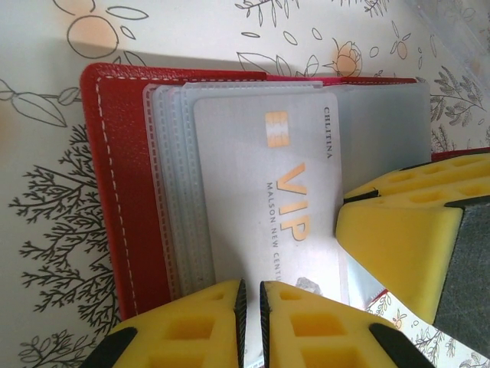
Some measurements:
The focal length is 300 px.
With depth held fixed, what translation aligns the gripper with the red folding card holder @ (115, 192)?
left by 3.5 cm, up by 3.7 cm

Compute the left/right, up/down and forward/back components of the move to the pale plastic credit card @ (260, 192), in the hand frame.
right by 0.2 cm, up by 2.8 cm, forward by 1.5 cm

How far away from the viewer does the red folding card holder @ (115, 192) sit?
approximately 7.5 cm

